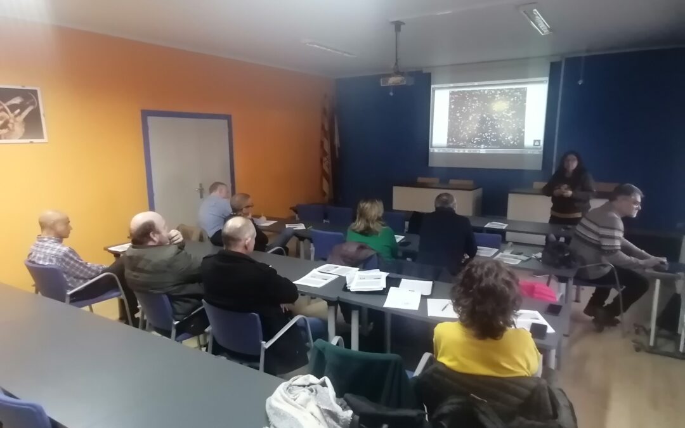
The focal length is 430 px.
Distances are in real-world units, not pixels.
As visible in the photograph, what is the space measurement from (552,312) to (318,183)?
6015 millimetres

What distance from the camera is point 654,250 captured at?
5.70m

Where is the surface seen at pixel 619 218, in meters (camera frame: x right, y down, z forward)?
(2.39, 0.04, 3.71)

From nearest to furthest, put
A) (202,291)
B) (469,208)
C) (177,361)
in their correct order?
(177,361)
(202,291)
(469,208)

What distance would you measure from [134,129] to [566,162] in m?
5.20

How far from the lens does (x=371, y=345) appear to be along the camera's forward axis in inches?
139

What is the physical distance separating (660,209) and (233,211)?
229 inches

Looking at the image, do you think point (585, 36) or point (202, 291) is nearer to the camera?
point (202, 291)

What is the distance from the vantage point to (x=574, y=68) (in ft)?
20.7

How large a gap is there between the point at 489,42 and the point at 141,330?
507 cm

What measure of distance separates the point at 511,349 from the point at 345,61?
5.87m

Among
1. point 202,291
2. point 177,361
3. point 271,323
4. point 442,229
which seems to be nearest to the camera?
point 177,361

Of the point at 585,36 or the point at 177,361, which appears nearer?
the point at 177,361

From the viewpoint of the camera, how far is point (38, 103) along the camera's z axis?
13.5 feet

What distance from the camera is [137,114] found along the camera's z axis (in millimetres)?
4957

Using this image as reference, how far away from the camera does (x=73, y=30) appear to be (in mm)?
4332

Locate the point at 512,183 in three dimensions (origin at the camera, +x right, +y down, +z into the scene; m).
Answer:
(2.79, -0.50, 7.05)

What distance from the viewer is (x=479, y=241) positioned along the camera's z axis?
13.2 feet

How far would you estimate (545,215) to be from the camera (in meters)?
6.39

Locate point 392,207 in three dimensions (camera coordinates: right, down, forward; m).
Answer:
(0.92, -0.12, 7.97)

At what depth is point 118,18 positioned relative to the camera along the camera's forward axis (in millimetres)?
4109

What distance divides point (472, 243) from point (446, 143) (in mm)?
4154

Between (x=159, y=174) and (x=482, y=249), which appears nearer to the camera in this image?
(x=482, y=249)
